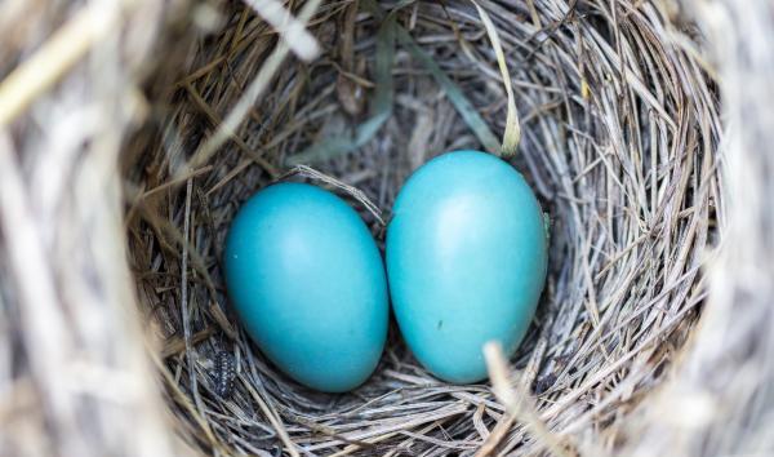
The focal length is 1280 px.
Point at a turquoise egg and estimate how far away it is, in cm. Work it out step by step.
Position in the image: (465, 262)
Opposite edges: (457, 381), (472, 151)
Apparent span = √((472 − 457)² + (381 − 151)²) = 230 px
True span ≈ 2.8 cm
Depth = focal length × true span ÷ apparent span = 1280 × 2.8 ÷ 230 = 15.6 cm
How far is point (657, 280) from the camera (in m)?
0.16
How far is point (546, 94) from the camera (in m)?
0.17
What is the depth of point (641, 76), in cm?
15.7
